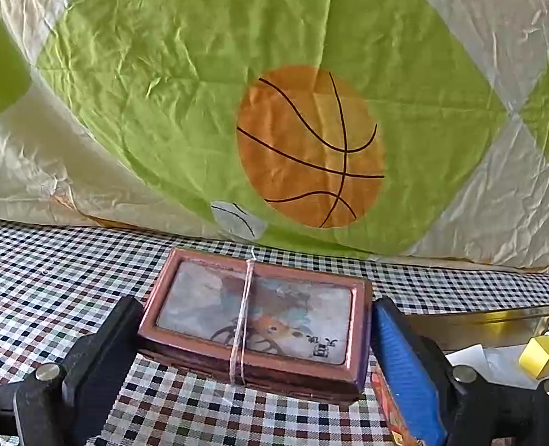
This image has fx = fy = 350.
What distance separates the spot at pixel (326,6) from the camera? A rough figure will do. 0.28 m
Check whether the spot at pixel (23,274) lies at a greater depth than the spot at pixel (17,169). no
Estimate the distance from the camera to the spot at pixel (530,197). A rough figure will do. 0.37 m
Is the gap between the camera and the spot at pixel (137,288) smaller than 0.4 m? yes
Estimate depth: the spot at pixel (234,103). A rough figure will do. 0.31 m
